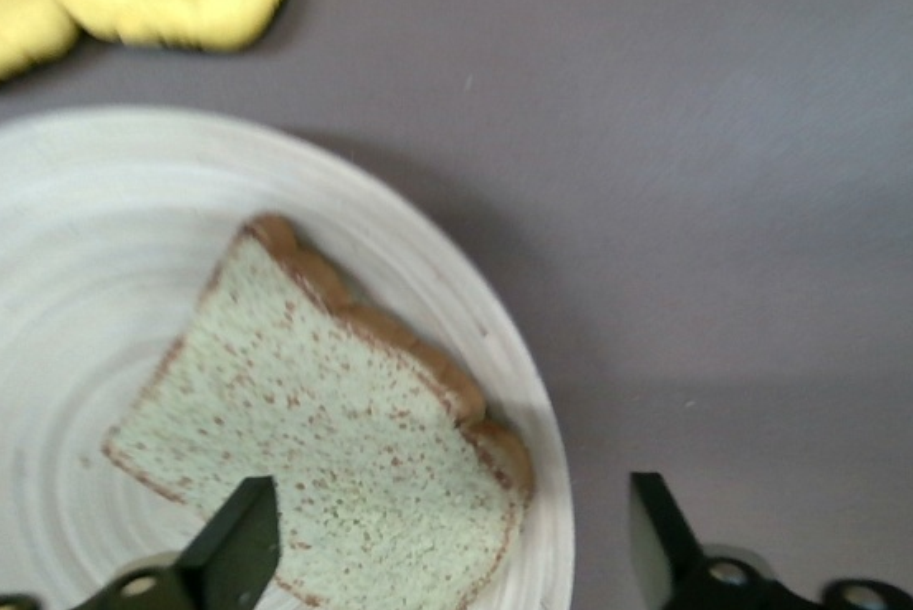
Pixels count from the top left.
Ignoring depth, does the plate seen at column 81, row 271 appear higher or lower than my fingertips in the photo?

Higher.

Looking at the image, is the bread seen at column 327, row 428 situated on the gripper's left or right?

left

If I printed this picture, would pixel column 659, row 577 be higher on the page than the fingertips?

No.

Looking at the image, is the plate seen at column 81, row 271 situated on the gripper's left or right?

left

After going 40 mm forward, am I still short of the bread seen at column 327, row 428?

Yes.

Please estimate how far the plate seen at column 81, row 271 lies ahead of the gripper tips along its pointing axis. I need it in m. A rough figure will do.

0.08

